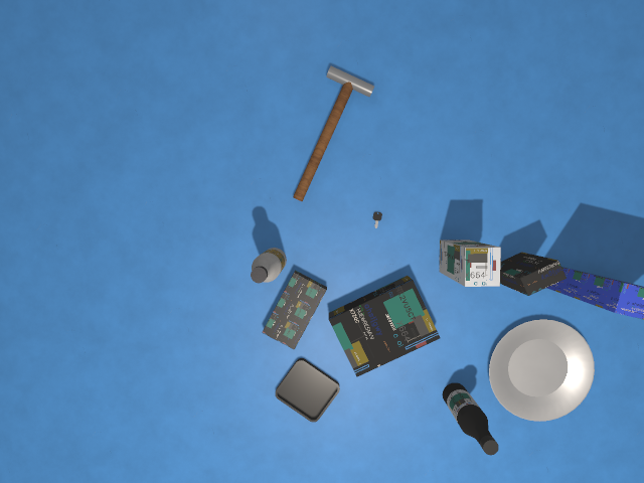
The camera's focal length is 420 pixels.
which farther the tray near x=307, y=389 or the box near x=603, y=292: the tray
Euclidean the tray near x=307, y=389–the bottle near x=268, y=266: 385 mm
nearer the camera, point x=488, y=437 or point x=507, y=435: point x=488, y=437
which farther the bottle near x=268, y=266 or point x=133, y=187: point x=133, y=187
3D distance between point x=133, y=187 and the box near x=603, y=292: 1021 mm
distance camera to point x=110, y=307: 1029 mm
